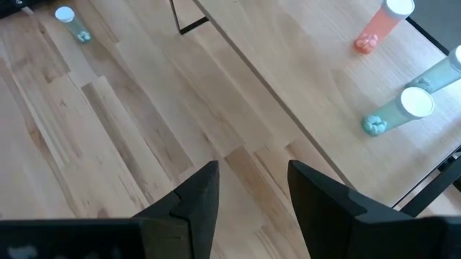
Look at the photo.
Sweeping sideways from the photo's centre, which direction gets you to the edge without ever passing the salmon-pink medicine bottle at (x=377, y=28), right or left? -> left
Which side of the white cap at (x=65, y=14) is the salmon-pink medicine bottle at (x=377, y=28) on, left or right? -> right
Moving the salmon-pink medicine bottle at (x=377, y=28) and the white cap at (x=65, y=14) only sideways so that one eclipses the other as seen from the camera, which does the eclipsing, the salmon-pink medicine bottle at (x=377, y=28) or the white cap at (x=65, y=14)? -> the salmon-pink medicine bottle
To find the white cap at (x=65, y=14) in a copy of this photo rotated 180 degrees, should you look on the left or right? -> right
If someone wrongly assumed the salmon-pink medicine bottle at (x=377, y=28) and the white cap at (x=65, y=14) were equally far from the camera, would they underestimate or overestimate how big the white cap at (x=65, y=14) is compared with the salmon-pink medicine bottle at (x=377, y=28)? -> underestimate
